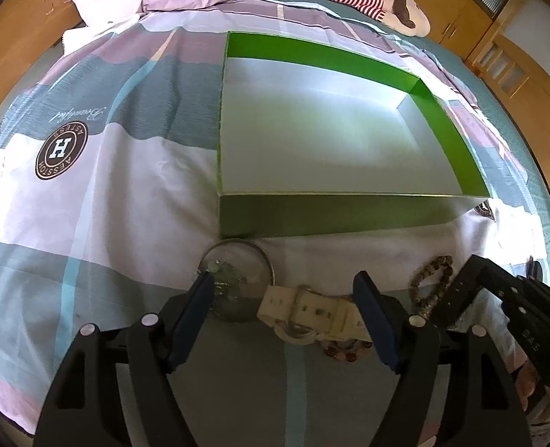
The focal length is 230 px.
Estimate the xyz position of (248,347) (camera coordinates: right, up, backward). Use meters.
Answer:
(-0.019, -0.087, -0.147)

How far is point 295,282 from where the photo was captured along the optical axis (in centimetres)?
17.2

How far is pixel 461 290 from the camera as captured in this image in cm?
13.4

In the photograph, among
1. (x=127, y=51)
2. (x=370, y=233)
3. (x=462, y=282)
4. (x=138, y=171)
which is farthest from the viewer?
(x=127, y=51)

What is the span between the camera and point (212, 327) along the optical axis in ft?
0.482

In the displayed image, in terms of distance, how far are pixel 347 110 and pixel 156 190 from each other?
240 mm

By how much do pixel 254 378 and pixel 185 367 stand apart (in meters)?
0.049

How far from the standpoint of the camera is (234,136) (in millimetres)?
210

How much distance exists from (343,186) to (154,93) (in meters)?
0.234

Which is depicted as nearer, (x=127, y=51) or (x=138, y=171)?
(x=138, y=171)

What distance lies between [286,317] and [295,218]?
2.45 inches

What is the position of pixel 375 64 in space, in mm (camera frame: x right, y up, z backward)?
(126, 200, -226)

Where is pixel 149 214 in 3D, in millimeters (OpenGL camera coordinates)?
(-99, 6, -166)

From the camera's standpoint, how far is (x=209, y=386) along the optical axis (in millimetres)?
129

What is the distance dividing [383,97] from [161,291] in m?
0.358

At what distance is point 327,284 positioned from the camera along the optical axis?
0.577ft

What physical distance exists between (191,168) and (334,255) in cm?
14.2

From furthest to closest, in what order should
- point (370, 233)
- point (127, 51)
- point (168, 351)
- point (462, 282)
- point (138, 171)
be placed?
point (127, 51), point (370, 233), point (138, 171), point (462, 282), point (168, 351)

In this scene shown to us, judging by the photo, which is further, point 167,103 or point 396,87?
point 396,87

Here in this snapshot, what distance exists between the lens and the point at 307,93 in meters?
0.258

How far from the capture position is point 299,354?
0.151m

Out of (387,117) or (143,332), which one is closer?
(143,332)

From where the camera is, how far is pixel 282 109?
23.8 centimetres
